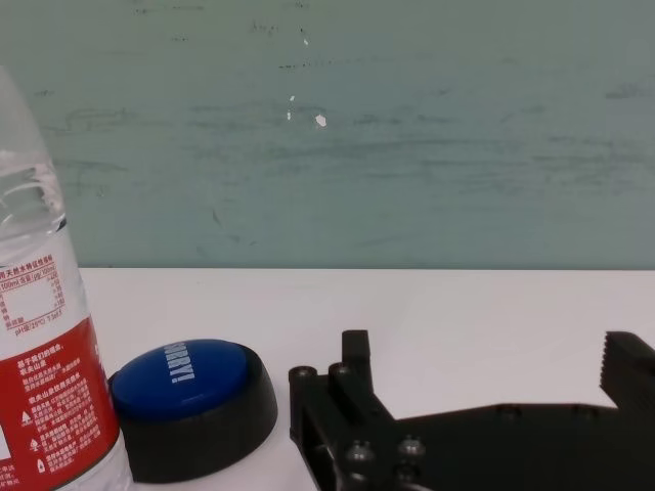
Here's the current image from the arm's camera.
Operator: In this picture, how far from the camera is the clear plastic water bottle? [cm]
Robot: 22.3
